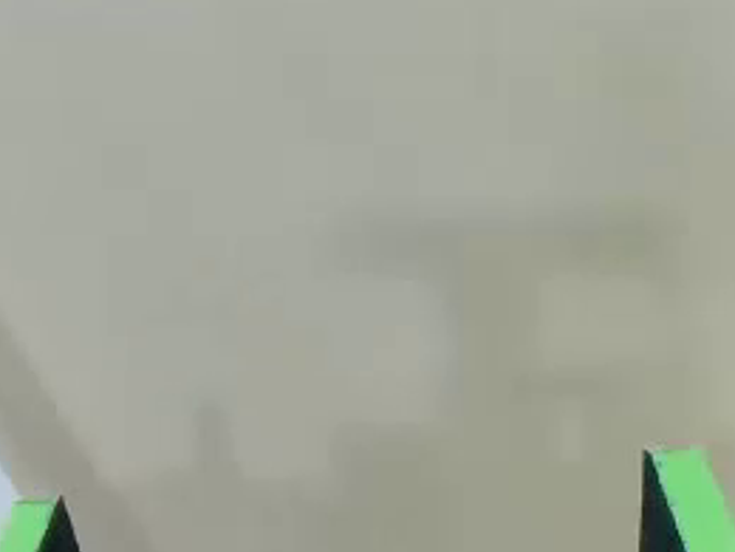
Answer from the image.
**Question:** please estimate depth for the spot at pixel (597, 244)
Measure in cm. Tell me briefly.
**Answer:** From where the picture was taken, the spot at pixel (597, 244) is about 24.8cm away.

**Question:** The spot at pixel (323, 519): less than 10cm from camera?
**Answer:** no

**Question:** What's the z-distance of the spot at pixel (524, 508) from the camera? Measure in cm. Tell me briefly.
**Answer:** Relative to the camera, the spot at pixel (524, 508) sits at a depth of 24.7cm.

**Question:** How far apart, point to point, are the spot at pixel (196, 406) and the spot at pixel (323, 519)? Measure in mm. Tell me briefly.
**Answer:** The spot at pixel (196, 406) and the spot at pixel (323, 519) are 43mm apart.

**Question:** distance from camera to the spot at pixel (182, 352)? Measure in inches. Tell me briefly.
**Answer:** The spot at pixel (182, 352) sits 10.2in from the camera.

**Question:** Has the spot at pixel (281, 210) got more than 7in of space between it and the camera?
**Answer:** yes

